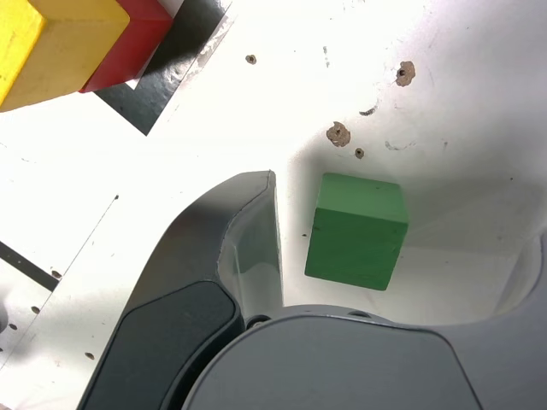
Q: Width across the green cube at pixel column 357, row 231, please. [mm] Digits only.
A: 40
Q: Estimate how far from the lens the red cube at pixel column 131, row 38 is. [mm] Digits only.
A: 135
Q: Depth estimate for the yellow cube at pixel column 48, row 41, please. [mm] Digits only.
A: 96
